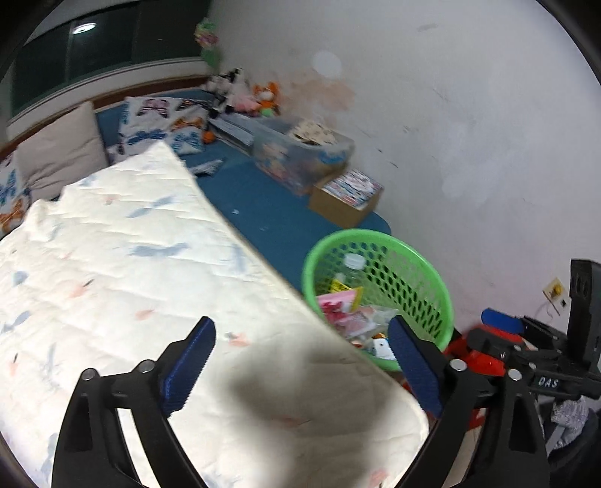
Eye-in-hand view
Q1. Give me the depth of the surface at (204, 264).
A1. 26.3 cm.

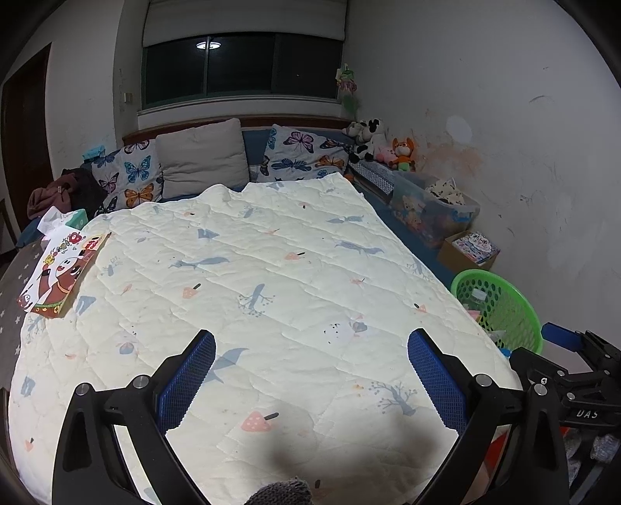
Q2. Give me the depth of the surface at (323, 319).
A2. 30.0 cm.

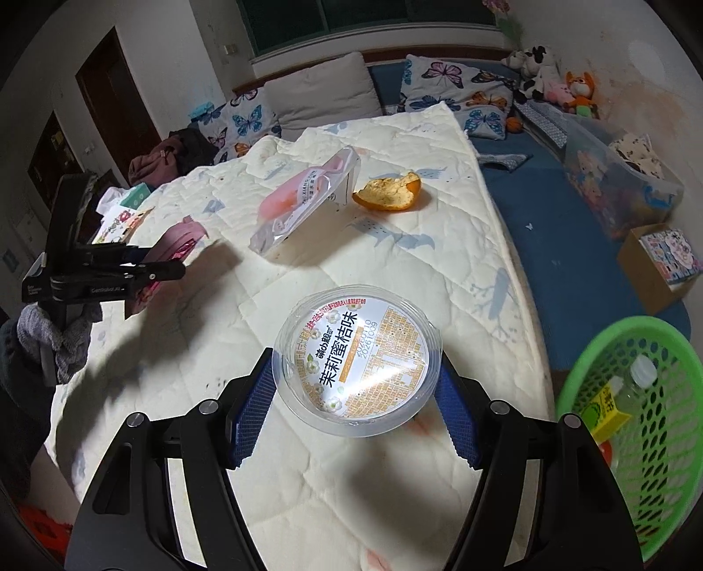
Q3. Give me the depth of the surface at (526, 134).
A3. 98.9 cm.

